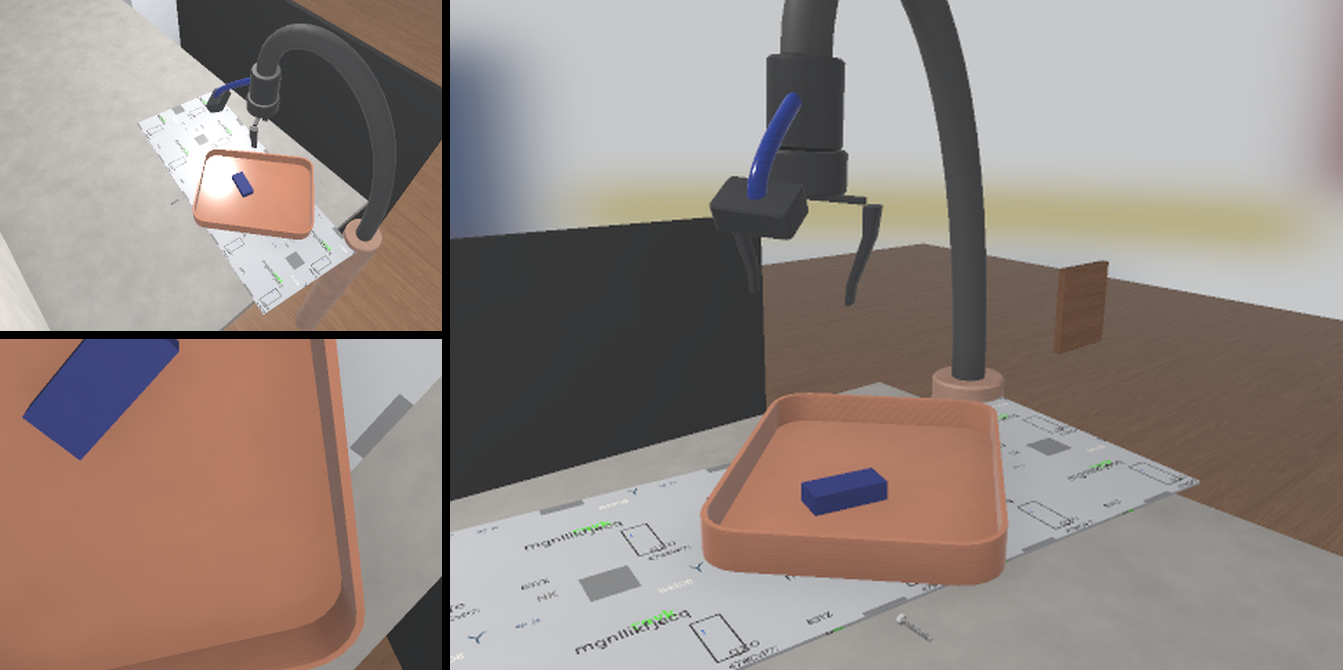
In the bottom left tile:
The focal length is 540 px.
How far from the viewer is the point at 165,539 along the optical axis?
0.992 feet

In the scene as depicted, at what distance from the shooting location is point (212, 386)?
0.856 ft

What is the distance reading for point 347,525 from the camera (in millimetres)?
270

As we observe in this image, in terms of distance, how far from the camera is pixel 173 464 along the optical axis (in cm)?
28.0

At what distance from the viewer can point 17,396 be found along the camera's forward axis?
25.5cm

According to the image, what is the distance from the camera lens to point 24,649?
334mm

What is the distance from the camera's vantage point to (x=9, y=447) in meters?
0.27
